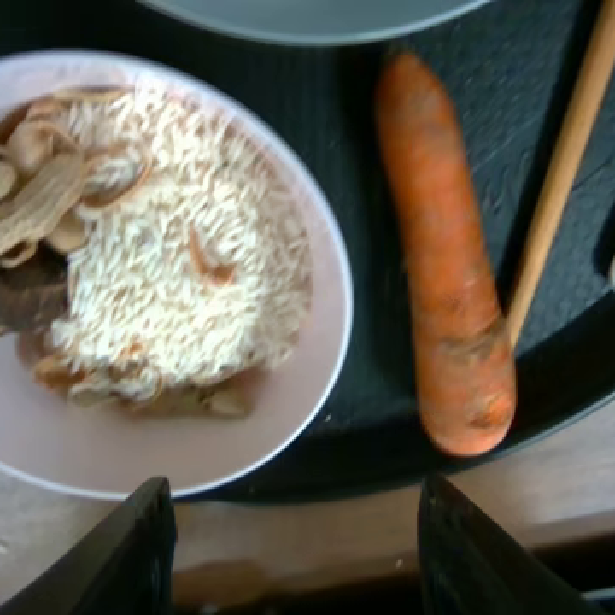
> Operator question: how far should I jog the arm left/right and up/down to center on the carrot? Measure in cm.
4.2 cm right / 1.1 cm up.
> How far forward along the tool axis does the carrot sit relative to the gripper's fingertips? Measure in cm.
Approximately 7.7 cm.
